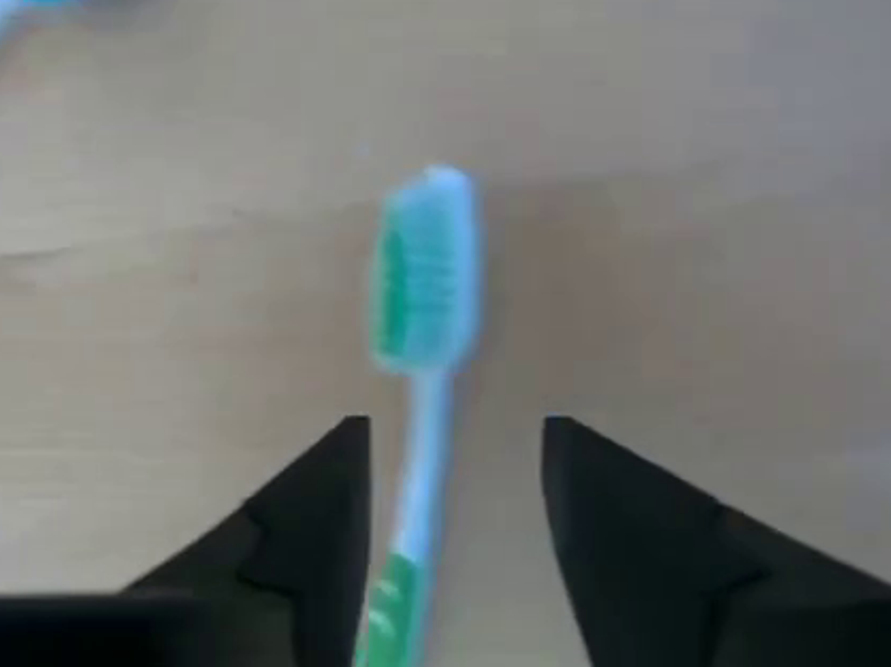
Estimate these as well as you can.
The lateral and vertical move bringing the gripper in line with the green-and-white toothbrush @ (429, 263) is 0.2 inches to the left and 1.0 inches up.
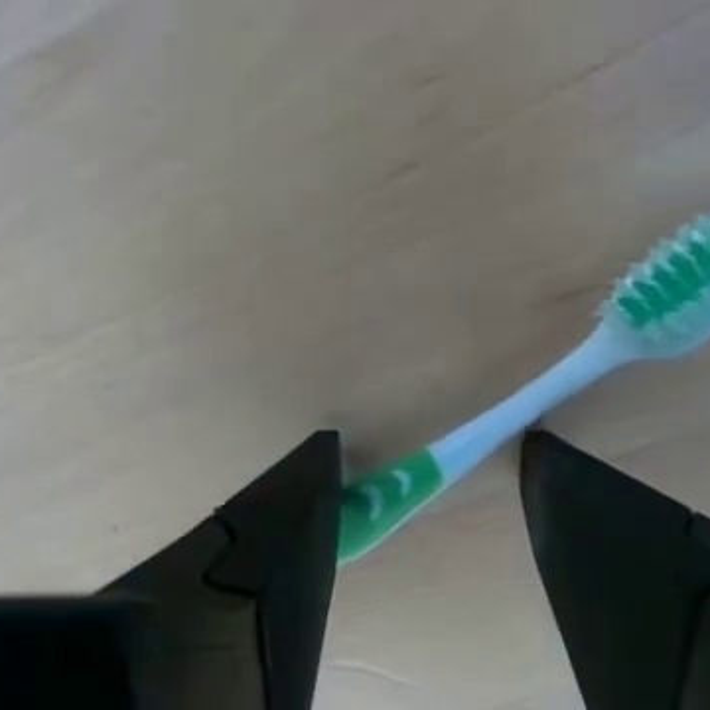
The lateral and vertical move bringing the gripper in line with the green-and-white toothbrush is 1.2 inches to the right and 1.4 inches up.
